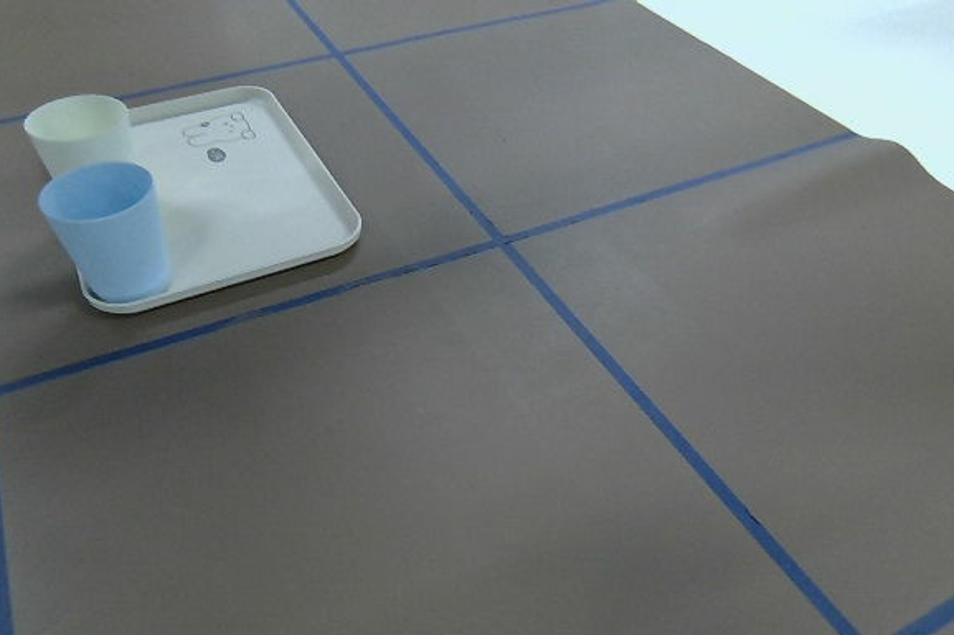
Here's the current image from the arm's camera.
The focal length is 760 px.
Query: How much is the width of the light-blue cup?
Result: 6.8 centimetres
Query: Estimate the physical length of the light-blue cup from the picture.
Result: 10.1 centimetres
